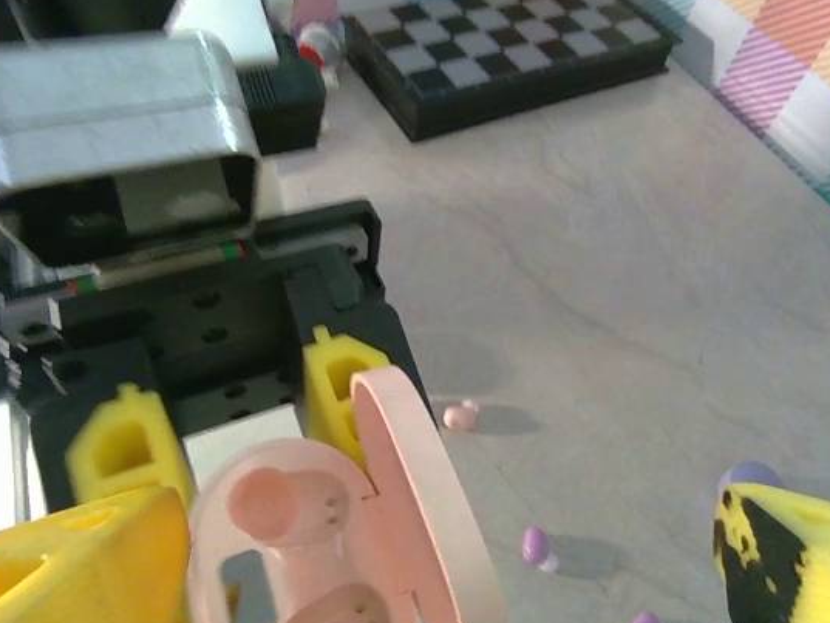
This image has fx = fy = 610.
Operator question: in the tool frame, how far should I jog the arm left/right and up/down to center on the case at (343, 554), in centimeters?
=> Shift 2.1 centimeters to the left and 2.9 centimeters down.
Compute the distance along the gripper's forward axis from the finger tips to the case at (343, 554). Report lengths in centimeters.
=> Roughly 1.8 centimeters ahead of the tips.
